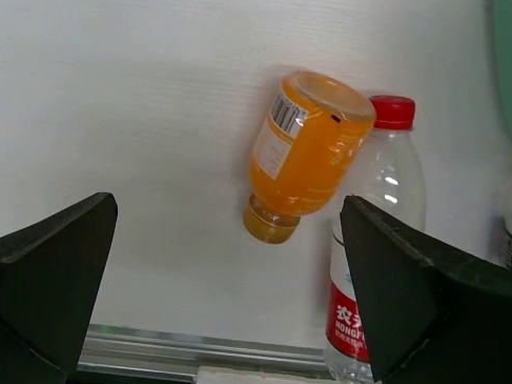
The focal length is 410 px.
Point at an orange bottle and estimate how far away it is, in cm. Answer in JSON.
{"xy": [318, 122], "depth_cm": 23.0}
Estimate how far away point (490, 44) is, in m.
0.293
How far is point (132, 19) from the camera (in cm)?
28.2
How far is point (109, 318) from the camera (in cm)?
35.5
